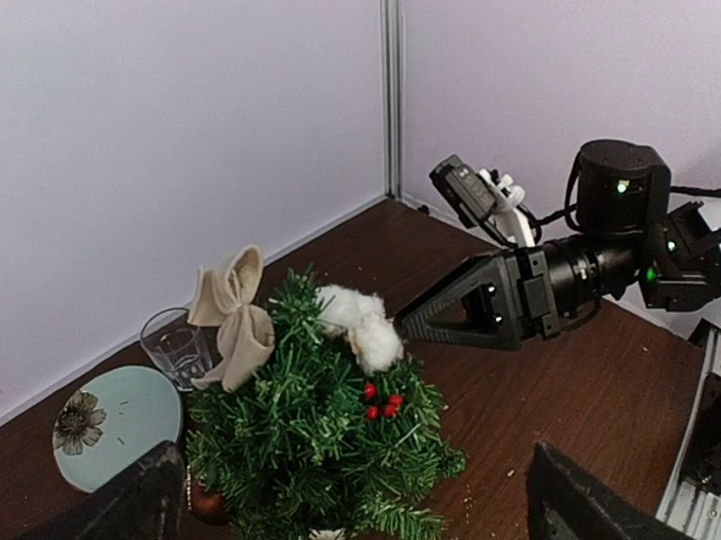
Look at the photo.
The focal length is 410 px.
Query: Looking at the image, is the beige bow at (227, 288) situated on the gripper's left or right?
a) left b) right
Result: a)
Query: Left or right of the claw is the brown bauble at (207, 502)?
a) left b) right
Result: a)
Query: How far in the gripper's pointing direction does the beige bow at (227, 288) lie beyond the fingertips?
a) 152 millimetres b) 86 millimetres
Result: a)
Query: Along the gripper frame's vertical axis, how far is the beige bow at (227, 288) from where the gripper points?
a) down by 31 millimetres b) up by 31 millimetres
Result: a)
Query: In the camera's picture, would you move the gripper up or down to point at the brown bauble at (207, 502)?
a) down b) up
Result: a)
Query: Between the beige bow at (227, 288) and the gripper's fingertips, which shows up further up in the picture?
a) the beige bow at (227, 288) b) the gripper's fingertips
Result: a)
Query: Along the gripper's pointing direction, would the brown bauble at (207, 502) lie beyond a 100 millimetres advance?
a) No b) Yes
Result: a)
